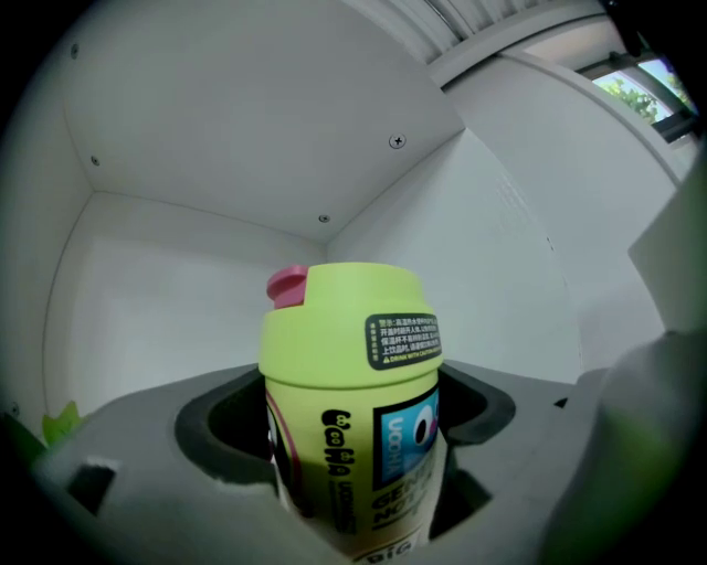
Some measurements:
Query: Find the difference in distance from the camera, the point at (x=413, y=258) versus the point at (x=337, y=300). Measure in m.
Result: 0.057
Query: Is the point at (x=491, y=348) at a shallower depth than the point at (x=412, y=216)? Yes or no?
Result: Yes
Query: Estimate how far the point at (x=491, y=348) lies from the point at (x=412, y=216) in the physical scene. Measure in m.
Result: 0.121
Query: How far does the point at (x=337, y=300) sit from the point at (x=379, y=427) (m)?
Result: 0.063
Query: camera to the point at (x=382, y=424) distance pls
Measure in m.
Result: 0.061
Query: How far off is the point at (x=379, y=427) from whoever took this picture (m)?
Result: 0.060
